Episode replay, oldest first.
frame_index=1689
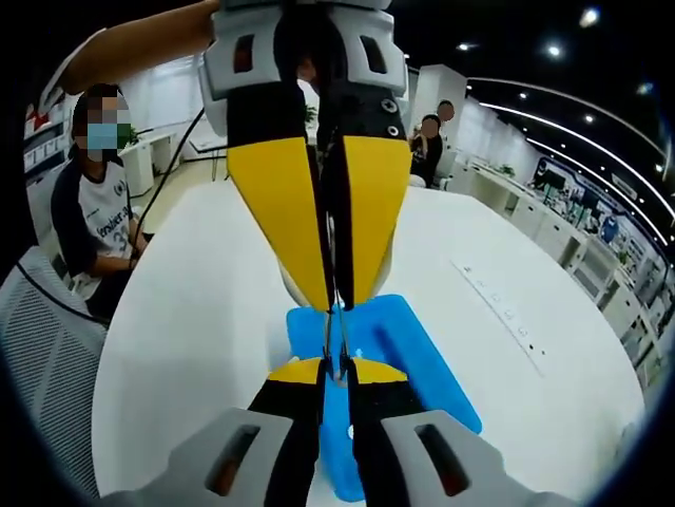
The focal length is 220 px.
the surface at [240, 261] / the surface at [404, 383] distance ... 30 cm
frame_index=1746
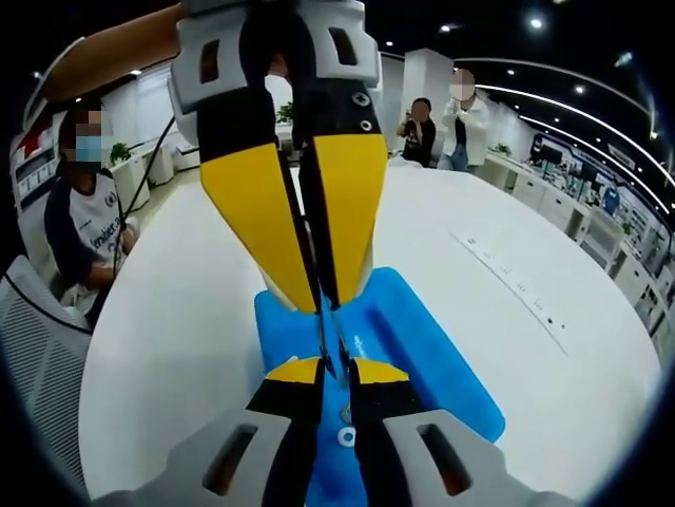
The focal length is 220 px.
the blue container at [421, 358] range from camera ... 16 cm
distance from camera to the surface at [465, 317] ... 21 cm
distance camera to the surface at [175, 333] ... 17 cm
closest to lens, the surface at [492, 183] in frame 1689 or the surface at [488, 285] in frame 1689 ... the surface at [488, 285] in frame 1689
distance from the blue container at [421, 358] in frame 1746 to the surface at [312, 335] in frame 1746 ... 10 cm
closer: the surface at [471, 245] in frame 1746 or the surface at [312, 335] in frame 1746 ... the surface at [312, 335] in frame 1746
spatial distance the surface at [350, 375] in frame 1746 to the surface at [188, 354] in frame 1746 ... 16 cm
